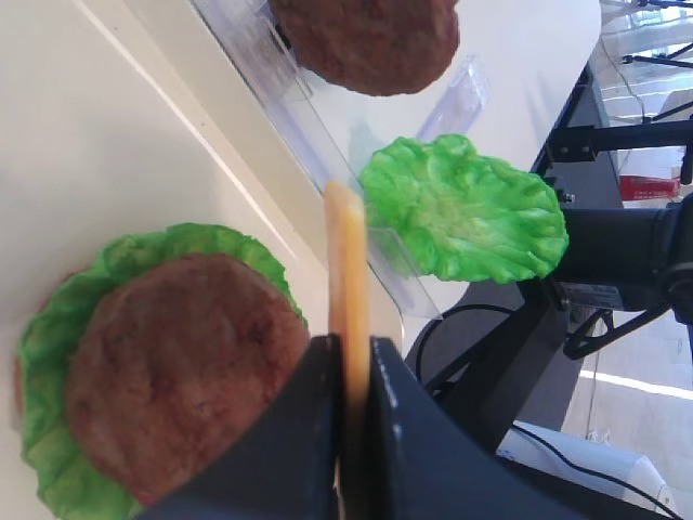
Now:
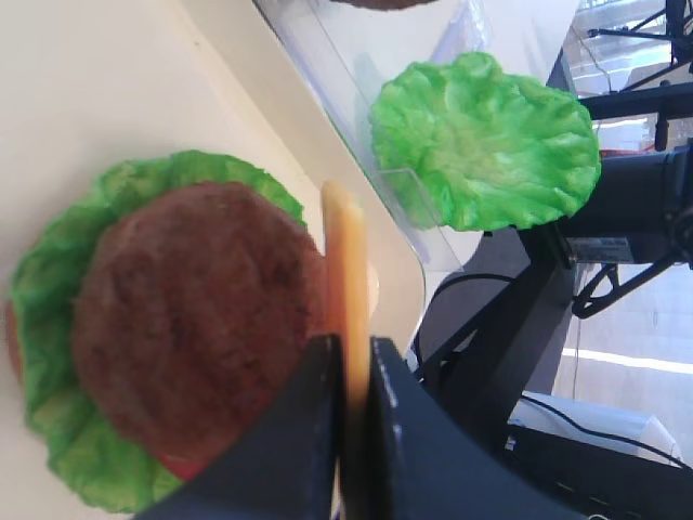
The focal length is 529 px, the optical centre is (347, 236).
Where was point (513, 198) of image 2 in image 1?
[491, 257]
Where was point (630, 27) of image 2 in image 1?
[668, 54]
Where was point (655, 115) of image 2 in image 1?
[683, 148]
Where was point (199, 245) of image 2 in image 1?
[180, 312]
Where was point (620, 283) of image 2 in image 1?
[615, 326]
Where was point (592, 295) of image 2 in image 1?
[588, 334]
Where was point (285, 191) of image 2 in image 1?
[269, 254]
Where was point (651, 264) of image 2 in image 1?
[643, 311]
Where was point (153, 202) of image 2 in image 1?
[143, 274]
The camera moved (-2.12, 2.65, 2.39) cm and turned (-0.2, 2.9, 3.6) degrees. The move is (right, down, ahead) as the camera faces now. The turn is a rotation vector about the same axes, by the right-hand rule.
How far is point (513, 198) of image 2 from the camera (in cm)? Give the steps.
Match in image 1: (491, 257)
Lens distortion: small
Corrected for the turn = (491, 257) rotated by (0.2, -2.9, -3.6) degrees = (464, 247)
Disparity in x = 464 - 513 = -49 px
Pixels from centre = 464 - 347 = 117 px
Depth = (focal length * move right - pixels from centre * move ahead) / disparity = (529 * (-2.12) - 117 * 2.39) / (-49) = (-1121.48 - 279.63) / (-49) = -1401.11 / (-49) = 28.6 cm
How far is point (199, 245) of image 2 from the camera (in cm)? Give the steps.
Match in image 1: (180, 312)
Lens distortion: small
Corrected for the turn = (180, 312) rotated by (0.2, -2.9, -3.6) degrees = (155, 323)
Disparity in y = 323 - 245 = 78 px
Pixels from centre = 323 - 236 = 87 px
Depth = (focal length * move down - pixels from centre * move ahead) / disparity = (529 * 2.65 - 87 * 2.39) / 78 = (1401.85 - 207.93) / 78 = 1193.92 / 78 = 15.3 cm
